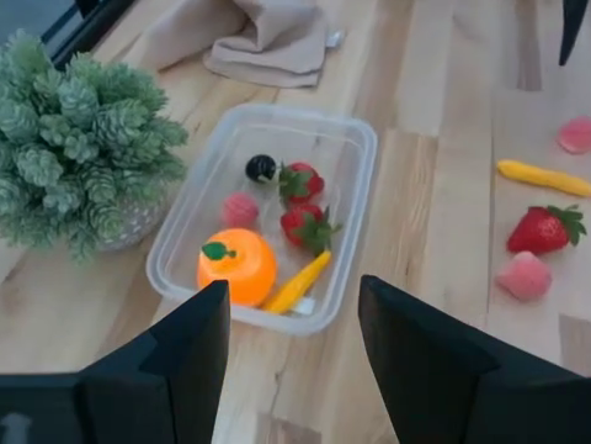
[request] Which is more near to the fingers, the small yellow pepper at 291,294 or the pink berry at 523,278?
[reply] The small yellow pepper.
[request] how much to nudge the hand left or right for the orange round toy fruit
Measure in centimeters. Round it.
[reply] Left 2 cm.
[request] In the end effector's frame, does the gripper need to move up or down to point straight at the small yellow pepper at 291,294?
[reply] Down.
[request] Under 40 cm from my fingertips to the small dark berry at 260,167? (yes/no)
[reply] Yes.
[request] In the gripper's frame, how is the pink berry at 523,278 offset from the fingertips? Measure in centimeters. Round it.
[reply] Right 16 cm, down 6 cm, forward 13 cm.
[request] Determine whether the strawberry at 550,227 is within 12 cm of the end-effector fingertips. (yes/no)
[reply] No.
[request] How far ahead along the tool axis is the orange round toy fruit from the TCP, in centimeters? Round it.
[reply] 14 cm.
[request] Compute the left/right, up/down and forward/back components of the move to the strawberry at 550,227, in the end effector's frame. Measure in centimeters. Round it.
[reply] Right 19 cm, down 4 cm, forward 15 cm.
